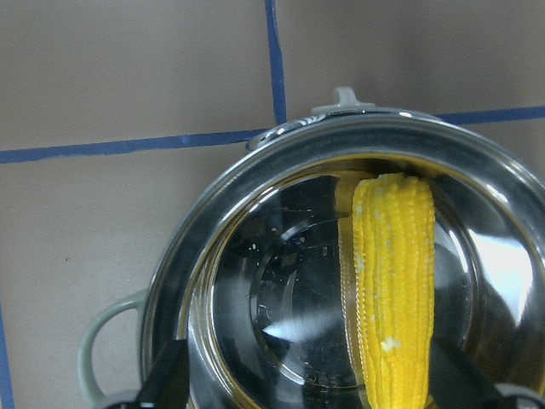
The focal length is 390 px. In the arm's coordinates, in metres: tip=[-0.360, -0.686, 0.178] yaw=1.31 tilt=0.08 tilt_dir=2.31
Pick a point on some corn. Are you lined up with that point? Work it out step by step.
Corn: pixel (392, 204)
Going straight down, the gripper lands at: (283, 275)
Gap right in the picture ≈ 0.068 m
Gap up in the picture ≈ 0.054 m
Picture right, in the arm's axes = (cos(yaw), sin(yaw)) = (cos(1.31), sin(1.31)) = (0.258, 0.966)
Picture up, in the arm's axes = (-sin(yaw), cos(yaw)) = (-0.966, 0.258)
Move = gap right × picture right + gap up × picture up = 0.068 × (0.258, 0.966) + 0.054 × (-0.966, 0.258) = (-0.035, 0.080) m
Target = tip + move = (-0.360, -0.686) + (-0.035, 0.080) = (-0.395, -0.606) m
Length of the move = √((-0.035)² + 0.080²) = 0.087 m
Lined up (within 0.02 m)? 0.087 ≥ 0.02, so no
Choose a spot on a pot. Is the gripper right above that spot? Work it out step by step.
Pot: pixel (244, 289)
Going straight down, the gripper lands at: (283, 275)
Gap right in the picture ≈ -0.029 m
Gap up in the picture ≈ -0.009 m
Picture right, in the arm's axes = (cos(yaw), sin(yaw)) = (cos(1.31), sin(1.31)) = (0.258, 0.966)
Picture up, in the arm's axes = (-sin(yaw), cos(yaw)) = (-0.966, 0.258)
Move = gap right × picture right + gap up × picture up = -0.029 × (0.258, 0.966) + (-0.009) × (-0.966, 0.258) = (0.001, -0.030) m
Target = tip + move = (-0.360, -0.686) + (0.001, -0.030) = (-0.359, -0.716) m
Length of the move = √(0.001² + (-0.030)²) = 0.030 m
Lined up (within 0.02 m)? 0.030 ≥ 0.02, so no
